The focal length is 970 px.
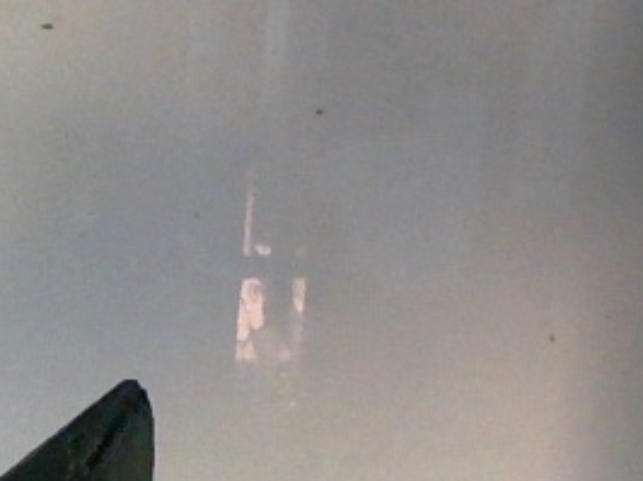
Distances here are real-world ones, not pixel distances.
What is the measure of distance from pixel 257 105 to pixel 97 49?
0.111ft

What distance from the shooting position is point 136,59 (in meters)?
0.199

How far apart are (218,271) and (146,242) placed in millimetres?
17

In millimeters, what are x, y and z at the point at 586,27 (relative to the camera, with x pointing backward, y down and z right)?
(-230, -53, 65)

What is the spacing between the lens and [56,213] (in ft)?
0.659

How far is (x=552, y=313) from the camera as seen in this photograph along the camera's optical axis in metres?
0.243

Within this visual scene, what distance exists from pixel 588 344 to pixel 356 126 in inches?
3.44

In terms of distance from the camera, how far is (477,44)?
22.2cm

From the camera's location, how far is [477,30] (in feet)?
0.726

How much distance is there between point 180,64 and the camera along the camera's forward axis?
20.2cm

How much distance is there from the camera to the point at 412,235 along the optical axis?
0.743 feet

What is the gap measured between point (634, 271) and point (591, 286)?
0.014 meters

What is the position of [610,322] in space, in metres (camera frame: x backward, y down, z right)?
(-0.249, 0.022, 0.077)

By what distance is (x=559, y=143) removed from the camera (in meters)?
0.234

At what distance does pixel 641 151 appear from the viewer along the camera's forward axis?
24.2 centimetres

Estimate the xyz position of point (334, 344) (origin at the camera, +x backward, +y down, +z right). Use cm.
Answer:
(-22.6, 2.4, 0.4)
